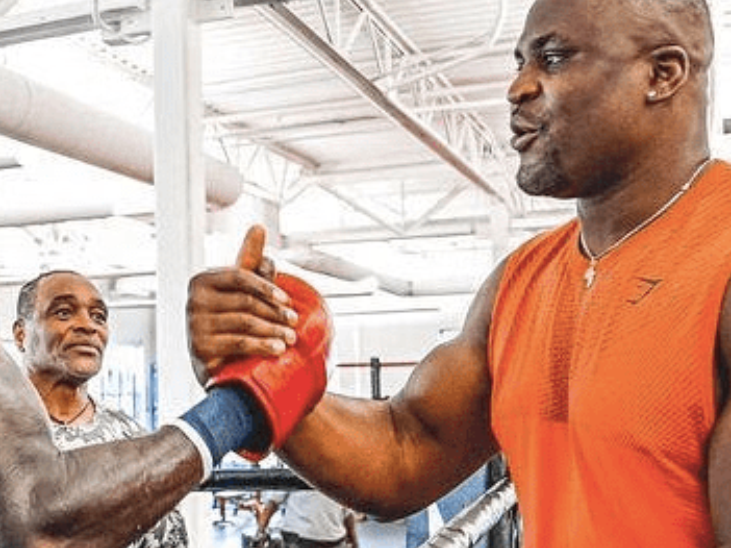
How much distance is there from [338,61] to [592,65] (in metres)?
4.93

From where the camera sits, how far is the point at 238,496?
13667mm

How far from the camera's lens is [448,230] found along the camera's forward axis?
1352cm

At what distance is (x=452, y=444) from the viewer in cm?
179

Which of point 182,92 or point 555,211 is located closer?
point 182,92

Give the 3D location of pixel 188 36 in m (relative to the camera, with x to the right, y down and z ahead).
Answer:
(-0.69, -0.93, 4.39)

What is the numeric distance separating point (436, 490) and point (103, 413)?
4.40ft

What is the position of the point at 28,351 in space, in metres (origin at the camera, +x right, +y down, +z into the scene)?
(-0.90, 0.21, 2.95)

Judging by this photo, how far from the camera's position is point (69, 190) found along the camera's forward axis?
341 inches

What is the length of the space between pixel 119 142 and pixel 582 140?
5072mm

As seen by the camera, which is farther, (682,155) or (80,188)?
(80,188)

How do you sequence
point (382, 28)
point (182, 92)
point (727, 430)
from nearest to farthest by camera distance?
point (727, 430), point (182, 92), point (382, 28)

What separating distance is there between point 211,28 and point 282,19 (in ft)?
5.97

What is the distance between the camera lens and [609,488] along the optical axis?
4.50 feet

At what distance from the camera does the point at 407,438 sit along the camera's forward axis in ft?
5.86

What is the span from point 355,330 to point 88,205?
10.8m

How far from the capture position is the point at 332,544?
7.22 metres

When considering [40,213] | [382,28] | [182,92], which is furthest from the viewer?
[40,213]

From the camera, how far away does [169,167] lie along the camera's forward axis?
14.5ft

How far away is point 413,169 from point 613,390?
33.6 ft

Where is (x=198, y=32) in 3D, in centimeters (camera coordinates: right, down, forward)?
(-67, -97, 452)

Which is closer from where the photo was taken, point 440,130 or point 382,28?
point 382,28

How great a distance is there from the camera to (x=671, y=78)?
1550mm
